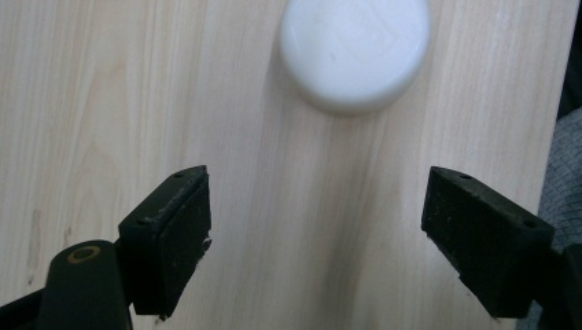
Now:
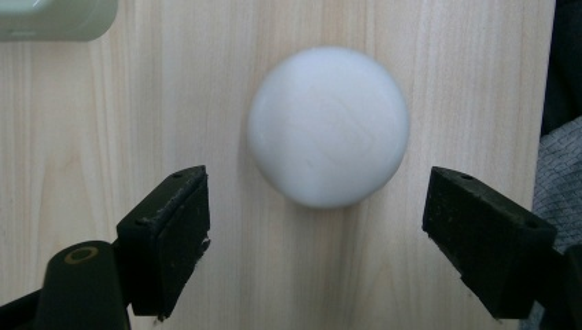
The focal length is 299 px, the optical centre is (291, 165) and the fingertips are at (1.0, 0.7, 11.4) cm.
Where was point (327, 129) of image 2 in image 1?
[353, 25]
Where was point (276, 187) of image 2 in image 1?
[302, 88]
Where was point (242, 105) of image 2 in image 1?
[276, 19]
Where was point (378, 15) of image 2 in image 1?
out of view
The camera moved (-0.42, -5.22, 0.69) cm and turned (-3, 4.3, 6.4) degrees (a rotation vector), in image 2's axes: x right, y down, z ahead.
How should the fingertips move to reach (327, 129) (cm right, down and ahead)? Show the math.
In image 1: (353, 25)
Lens distortion: small
With the camera's turn undone = (353, 25) rotated by (3, -4.3, -6.4) degrees = (314, 2)
Shift in y = 2 - 129 = -127 px
Pixels from centre = 2 - 165 = -163 px
Depth = (focal length × move down - pixels from centre × move ahead) / shift = (299 × (-5.22) - (-163) × 0.69) / (-127) = (-1560.78 - (-112.47)) / (-127) = -1448.31 / (-127) = 11.4 cm
Right of the camera = (x - centre x) × depth / focal length = (327 - 291) × 11.4 / 299 = 1.4 cm
Down from the camera = (y - centre y) × depth / focal length = (129 - 165) × 11.4 / 299 = -1.4 cm
Offset = (right, down, depth) - fingertips = (1.4, -1.4, 11.4) - (1.0, 0.7, 11.4) = (0.4, -2.1, 0.0) cm
Would the fingertips close on that exact spot? no
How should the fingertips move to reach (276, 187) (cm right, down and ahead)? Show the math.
In image 1: (302, 88)
Lens distortion: small
With the camera's turn undone = (302, 88) rotated by (3, -4.3, -6.4) degrees = (270, 71)
Shift in y = 71 - 187 = -116 px
Pixels from centre = 71 - 165 = -94 px
Depth = (focal length × move down - pixels from centre × move ahead) / shift = (299 × (-5.22) - (-94) × 0.69) / (-116) = (-1560.78 - (-64.86)) / (-116) = -1495.92 / (-116) = 12.9 cm
Right of the camera = (x - centre x) × depth / focal length = (276 - 291) × 12.9 / 299 = -0.6 cm
Down from the camera = (y - centre y) × depth / focal length = (187 - 165) × 12.9 / 299 = 0.9 cm
Offset = (right, down, depth) - fingertips = (-0.6, 0.9, 12.9) - (1.0, 0.7, 11.4) = (-1.6, 0.2, 1.5) cm
Would the fingertips close on that exact spot? maybe
